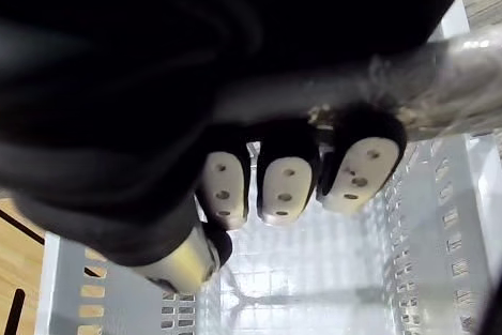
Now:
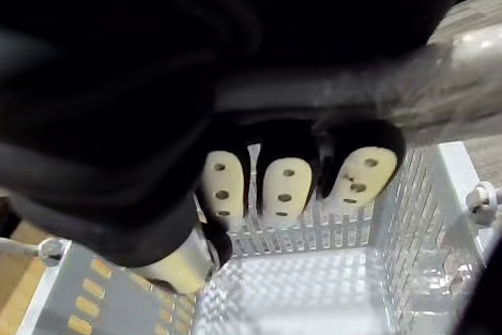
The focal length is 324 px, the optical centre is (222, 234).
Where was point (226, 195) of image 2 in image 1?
on the gripper
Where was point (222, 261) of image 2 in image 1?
on the gripper
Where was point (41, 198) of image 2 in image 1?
on the gripper
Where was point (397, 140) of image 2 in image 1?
on the gripper
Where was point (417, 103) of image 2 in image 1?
moved
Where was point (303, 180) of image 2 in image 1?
on the gripper
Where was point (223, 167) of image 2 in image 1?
on the gripper
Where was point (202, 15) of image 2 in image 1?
on the gripper
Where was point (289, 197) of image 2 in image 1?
on the gripper
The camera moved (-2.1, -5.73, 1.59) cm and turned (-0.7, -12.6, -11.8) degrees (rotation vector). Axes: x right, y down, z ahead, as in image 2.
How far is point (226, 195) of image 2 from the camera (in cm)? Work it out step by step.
Match in image 1: it moves with the camera, so can't triangulate
Estimated depth ~ 9.2 cm
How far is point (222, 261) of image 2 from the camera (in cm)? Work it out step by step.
Match in image 1: it moves with the camera, so can't triangulate
Estimated depth ~ 11.4 cm
